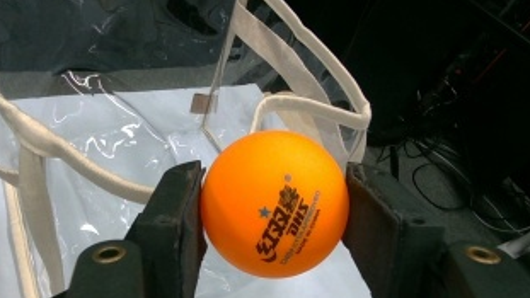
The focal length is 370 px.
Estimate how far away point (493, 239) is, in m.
1.483
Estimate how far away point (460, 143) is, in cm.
174.9
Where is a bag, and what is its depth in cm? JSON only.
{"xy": [77, 111], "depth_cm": 40.6}
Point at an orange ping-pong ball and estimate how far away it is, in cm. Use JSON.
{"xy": [275, 201], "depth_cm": 8.3}
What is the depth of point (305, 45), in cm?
26.9
